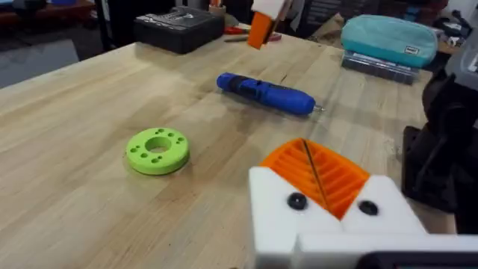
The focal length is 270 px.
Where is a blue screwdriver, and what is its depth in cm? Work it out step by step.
Pixel: (281, 97)
Edges: (218, 78), (322, 110)
Span in the image = √((322 - 218)² + (110 - 78)²) = 109 px
Physical span ≈ 22.7 cm
Depth = focal length · physical span / span in the image = 270 · 22.7 / 109 = 56.2 cm
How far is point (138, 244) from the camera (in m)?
0.296
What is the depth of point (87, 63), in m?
0.625
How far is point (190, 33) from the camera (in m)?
0.712
